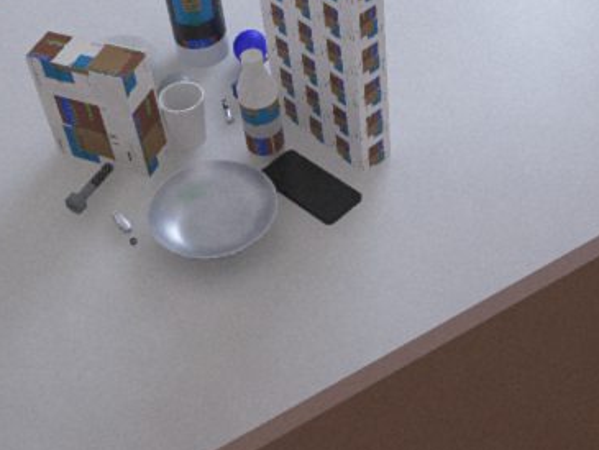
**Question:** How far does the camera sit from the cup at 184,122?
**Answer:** 1.46 meters.

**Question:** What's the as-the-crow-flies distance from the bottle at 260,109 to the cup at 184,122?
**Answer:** 0.13 meters.

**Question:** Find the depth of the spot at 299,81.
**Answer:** 1.44 meters.

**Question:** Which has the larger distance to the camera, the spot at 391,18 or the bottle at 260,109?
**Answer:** The spot at 391,18.

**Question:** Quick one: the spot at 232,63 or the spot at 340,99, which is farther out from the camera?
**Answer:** The spot at 232,63.

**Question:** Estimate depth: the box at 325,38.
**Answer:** 1.31 meters.

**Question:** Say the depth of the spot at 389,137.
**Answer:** 1.43 meters.

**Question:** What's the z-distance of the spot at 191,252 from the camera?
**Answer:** 1.36 meters.

